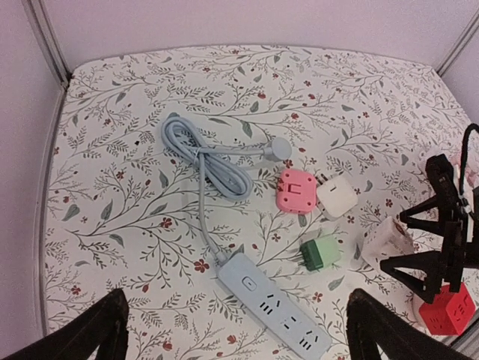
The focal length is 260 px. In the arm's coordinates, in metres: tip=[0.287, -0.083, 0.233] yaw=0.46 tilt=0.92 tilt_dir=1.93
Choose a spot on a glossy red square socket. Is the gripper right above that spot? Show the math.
Glossy red square socket: pixel (296, 185)
Going straight down, the gripper lands at: (213, 302)
Error right in the image ≈ 0.115 m
Error up in the image ≈ 0.164 m
Image right, in the arm's axes = (cos(yaw), sin(yaw)) = (cos(0.46), sin(0.46)) = (0.896, 0.444)
Image up, in the arm's axes = (-sin(yaw), cos(yaw)) = (-0.444, 0.896)
Move = error right × image right + error up × image up = 0.115 × (0.896, 0.444) + 0.164 × (-0.444, 0.896) = (0.030, 0.198) m
New position = tip + move = (0.287, -0.083) + (0.030, 0.198) = (0.317, 0.115) m
Distance to move = √(0.030² + 0.198²) = 0.200 m
Lined up (within 0.02 m)? 0.200 ≥ 0.02, so no
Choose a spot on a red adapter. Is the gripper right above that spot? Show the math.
Red adapter: pixel (441, 313)
Going straight down, the gripper lands at: (213, 302)
Error right in the image ≈ 0.311 m
Error up in the image ≈ -0.051 m
Image right, in the arm's axes = (cos(yaw), sin(yaw)) = (cos(0.46), sin(0.46)) = (0.896, 0.444)
Image up, in the arm's axes = (-sin(yaw), cos(yaw)) = (-0.444, 0.896)
Move = error right × image right + error up × image up = 0.311 × (0.896, 0.444) + (-0.051) × (-0.444, 0.896) = (0.301, 0.092) m
New position = tip + move = (0.287, -0.083) + (0.301, 0.092) = (0.588, 0.009) m
Distance to move = √(0.301² + 0.092²) = 0.315 m
Lined up (within 0.02 m)? 0.315 ≥ 0.02, so no
